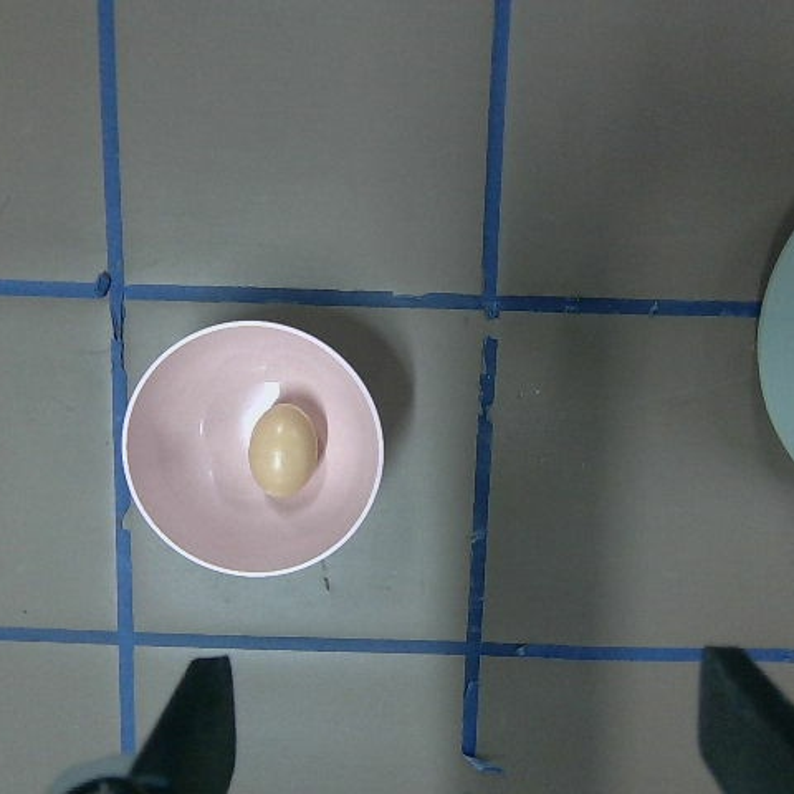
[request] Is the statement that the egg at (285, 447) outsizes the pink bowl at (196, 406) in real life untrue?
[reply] yes
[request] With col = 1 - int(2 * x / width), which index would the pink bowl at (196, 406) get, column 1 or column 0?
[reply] column 1
